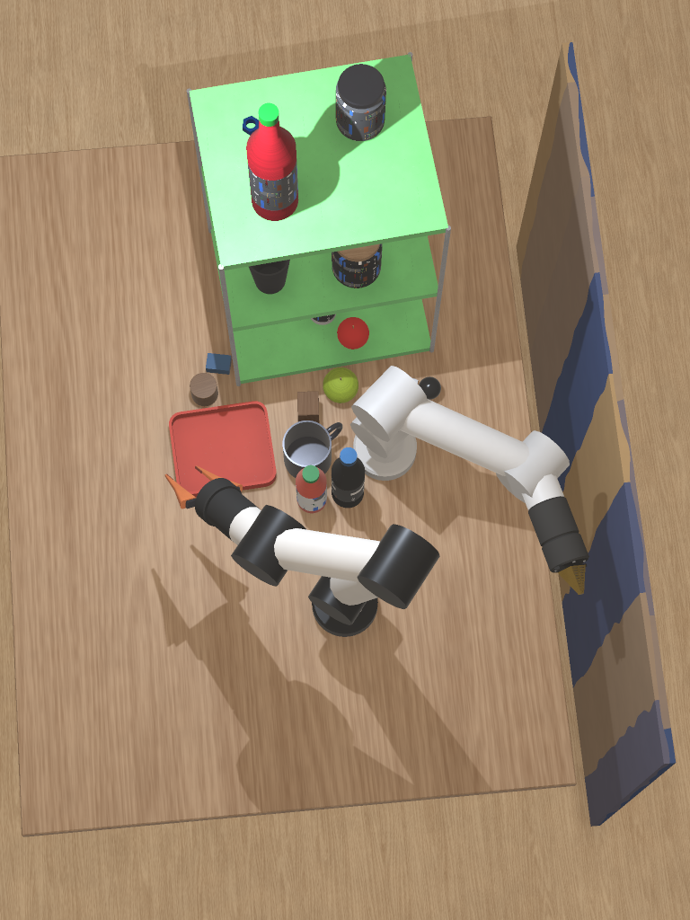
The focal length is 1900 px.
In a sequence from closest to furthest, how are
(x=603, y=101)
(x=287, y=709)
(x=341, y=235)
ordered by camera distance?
(x=341, y=235) < (x=287, y=709) < (x=603, y=101)

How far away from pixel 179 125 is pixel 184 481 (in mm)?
1289

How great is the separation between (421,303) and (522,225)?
0.744 metres

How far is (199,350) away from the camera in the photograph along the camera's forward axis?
359.3 cm

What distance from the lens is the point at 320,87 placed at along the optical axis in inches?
123.13

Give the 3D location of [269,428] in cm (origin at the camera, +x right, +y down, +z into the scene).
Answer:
(-14.1, -5.9, 352.4)

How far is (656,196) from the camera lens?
14.588 feet

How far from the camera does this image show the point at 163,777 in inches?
132.16

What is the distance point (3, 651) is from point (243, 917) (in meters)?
0.773

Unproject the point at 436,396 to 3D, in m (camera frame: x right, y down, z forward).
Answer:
(0.170, -0.118, 3.543)

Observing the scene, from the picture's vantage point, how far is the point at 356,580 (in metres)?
2.979

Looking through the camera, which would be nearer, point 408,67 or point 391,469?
point 408,67

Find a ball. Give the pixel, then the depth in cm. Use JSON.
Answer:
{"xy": [430, 387], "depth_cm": 352.9}

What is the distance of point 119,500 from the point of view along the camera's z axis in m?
3.506

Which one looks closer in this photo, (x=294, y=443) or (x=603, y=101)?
(x=294, y=443)

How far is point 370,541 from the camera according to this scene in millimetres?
2974

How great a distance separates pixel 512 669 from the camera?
3416 mm

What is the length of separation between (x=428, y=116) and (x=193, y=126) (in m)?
1.370
